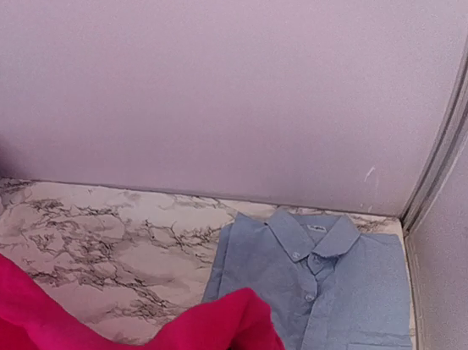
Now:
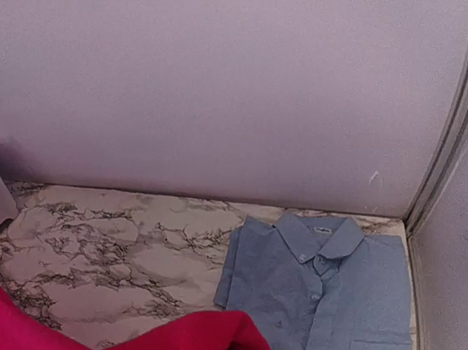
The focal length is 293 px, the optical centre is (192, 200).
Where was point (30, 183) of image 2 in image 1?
[16, 180]
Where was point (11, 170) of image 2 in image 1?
out of view
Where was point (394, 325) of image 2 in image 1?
[393, 327]
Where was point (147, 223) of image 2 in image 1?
[134, 220]
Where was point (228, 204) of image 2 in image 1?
[218, 201]
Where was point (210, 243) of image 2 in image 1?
[199, 241]
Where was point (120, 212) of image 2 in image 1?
[107, 209]
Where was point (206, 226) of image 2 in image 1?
[195, 224]
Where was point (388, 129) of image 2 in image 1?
[384, 123]
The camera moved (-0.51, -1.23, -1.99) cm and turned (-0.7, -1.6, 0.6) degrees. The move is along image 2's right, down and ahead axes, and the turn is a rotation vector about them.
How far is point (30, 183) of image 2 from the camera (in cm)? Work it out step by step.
Match in image 1: (16, 180)
Lens distortion: too large to triangulate
Depth by eye ≈ 72.1 cm
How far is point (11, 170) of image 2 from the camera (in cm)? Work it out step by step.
Match in image 1: out of view, so can't triangulate
Depth by eye ≈ 71.7 cm
